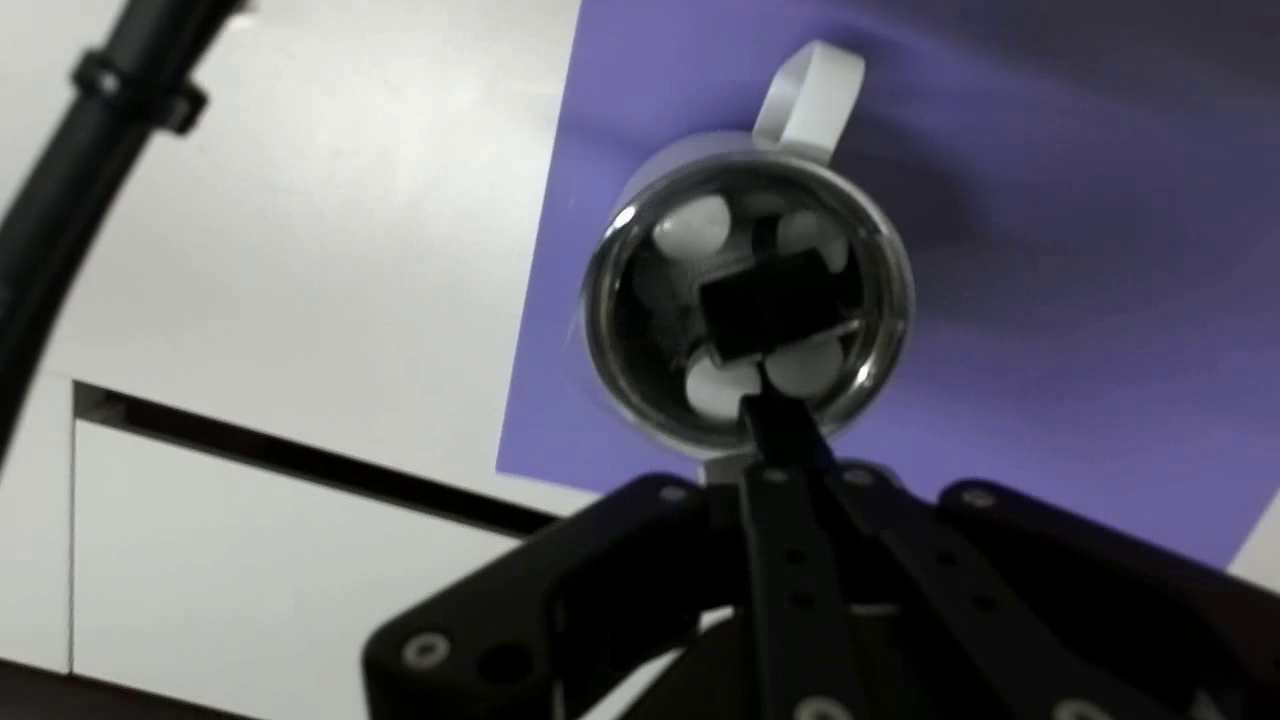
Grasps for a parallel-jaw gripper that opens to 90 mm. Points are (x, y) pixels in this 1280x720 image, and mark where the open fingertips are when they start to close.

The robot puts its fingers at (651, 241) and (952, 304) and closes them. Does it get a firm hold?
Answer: No

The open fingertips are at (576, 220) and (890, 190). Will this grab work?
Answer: Yes

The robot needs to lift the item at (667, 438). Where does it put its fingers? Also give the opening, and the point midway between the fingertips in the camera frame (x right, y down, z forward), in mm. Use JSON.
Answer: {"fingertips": [[721, 123], [728, 414]], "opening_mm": 90, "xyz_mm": [25, -25, 221]}

